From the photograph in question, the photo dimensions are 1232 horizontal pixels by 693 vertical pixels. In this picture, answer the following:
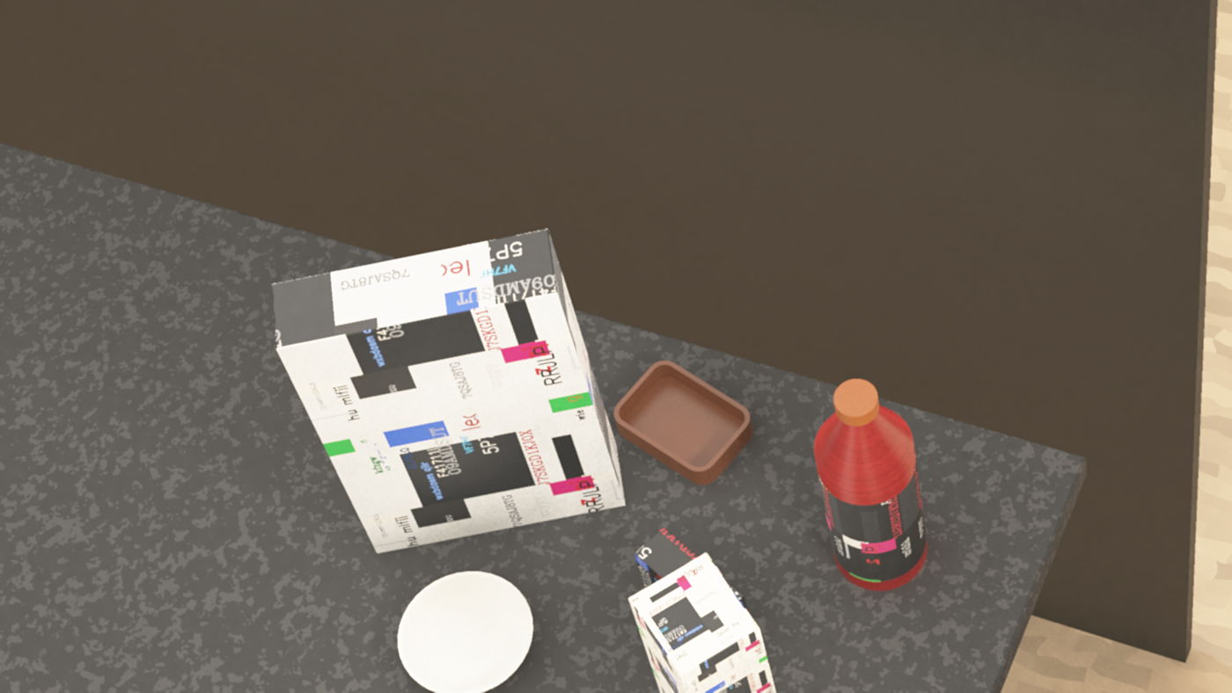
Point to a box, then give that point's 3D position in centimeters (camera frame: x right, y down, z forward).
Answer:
[451, 390], at (-11.6, 3.1, 194.6)

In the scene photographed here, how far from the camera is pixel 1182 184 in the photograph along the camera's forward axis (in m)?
2.181

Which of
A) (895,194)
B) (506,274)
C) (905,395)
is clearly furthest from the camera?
(905,395)

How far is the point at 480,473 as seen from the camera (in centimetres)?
204.5

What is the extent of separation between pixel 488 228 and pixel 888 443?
35.69 inches

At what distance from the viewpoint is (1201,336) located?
2.379 metres

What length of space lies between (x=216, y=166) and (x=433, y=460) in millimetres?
932

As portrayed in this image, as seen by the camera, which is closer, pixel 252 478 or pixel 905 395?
pixel 252 478

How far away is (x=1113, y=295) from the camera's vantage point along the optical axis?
7.739ft

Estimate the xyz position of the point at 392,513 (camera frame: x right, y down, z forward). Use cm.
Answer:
(-16.9, 12.6, 207.6)

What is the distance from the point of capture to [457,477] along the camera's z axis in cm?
204.6

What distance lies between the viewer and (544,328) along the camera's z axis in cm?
189.5

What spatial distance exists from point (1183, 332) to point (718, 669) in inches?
28.48

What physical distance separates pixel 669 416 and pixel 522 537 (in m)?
0.150

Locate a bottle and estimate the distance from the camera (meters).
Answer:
(870, 490), 1.912 meters

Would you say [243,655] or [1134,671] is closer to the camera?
[243,655]

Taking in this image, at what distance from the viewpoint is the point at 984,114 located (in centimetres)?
221.4

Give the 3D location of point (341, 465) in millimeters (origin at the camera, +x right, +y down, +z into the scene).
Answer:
(-201, 87, 2010)

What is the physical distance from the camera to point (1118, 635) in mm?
2911
